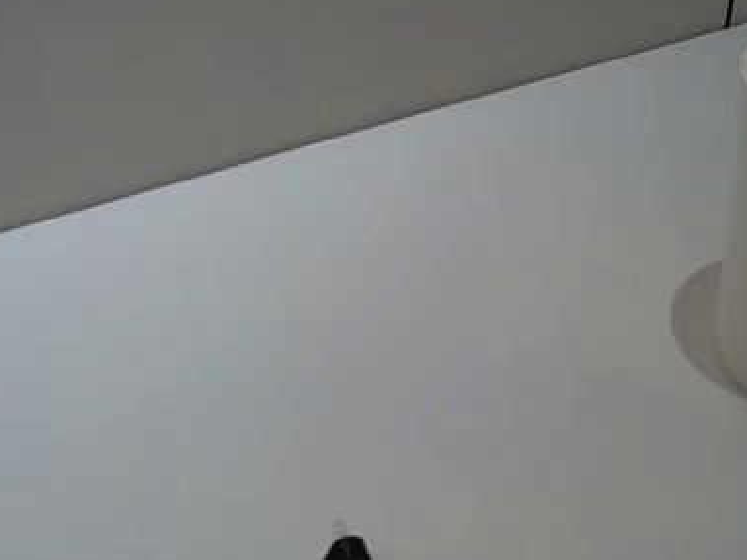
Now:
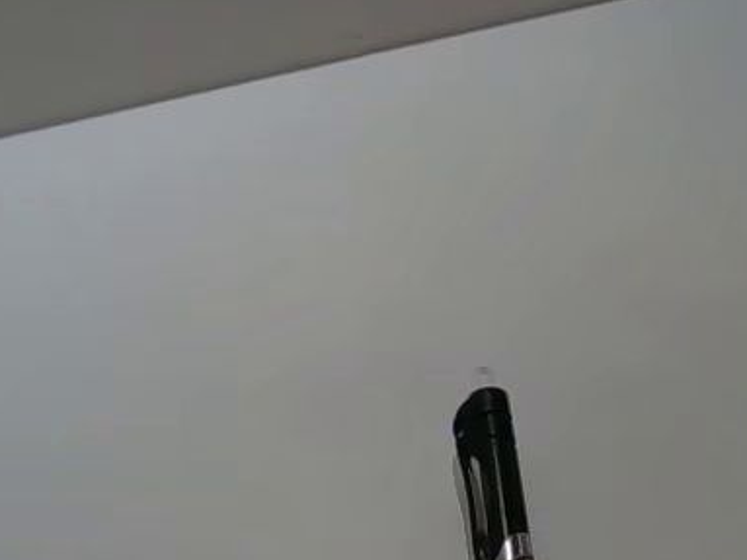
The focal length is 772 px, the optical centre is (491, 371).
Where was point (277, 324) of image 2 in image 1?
[149, 425]
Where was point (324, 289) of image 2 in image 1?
[194, 388]
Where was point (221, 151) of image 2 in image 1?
[95, 265]
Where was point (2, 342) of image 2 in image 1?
out of view
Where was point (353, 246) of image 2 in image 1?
[222, 346]
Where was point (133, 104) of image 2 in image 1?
[10, 226]
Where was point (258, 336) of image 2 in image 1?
[130, 438]
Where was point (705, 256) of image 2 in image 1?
[545, 328]
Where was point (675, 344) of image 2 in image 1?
[518, 411]
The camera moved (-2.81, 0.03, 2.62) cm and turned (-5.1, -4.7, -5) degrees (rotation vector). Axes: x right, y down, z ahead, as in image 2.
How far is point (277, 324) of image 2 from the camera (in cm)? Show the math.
Same point in image 1: (149, 425)
Lens distortion: small
Corrected for the turn = (149, 425) rotated by (5.1, 4.7, 5) degrees = (222, 329)
Shift in x = 222 - 277 = -55 px
Pixels from centre = 222 - 491 = -269 px
Depth = (focal length · move right - pixels from centre · move ahead) / shift = (772 · (-2.81) - (-269) · 2.62) / (-55) = (-2169.32 - (-704.78)) / (-55) = -1464.54 / (-55) = 26.6 cm
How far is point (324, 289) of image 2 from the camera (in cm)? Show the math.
Same point in image 1: (194, 388)
Lens distortion: small
Corrected for the turn = (194, 388) rotated by (5.1, 4.7, 5) degrees = (266, 297)
Shift in x = 266 - 324 = -58 px
Pixels from centre = 266 - 491 = -225 px
Depth = (focal length · move right - pixels from centre · move ahead) / shift = (772 · (-2.81) - (-225) · 2.62) / (-58) = (-2169.32 - (-589.5)) / (-58) = -1579.82 / (-58) = 27.2 cm
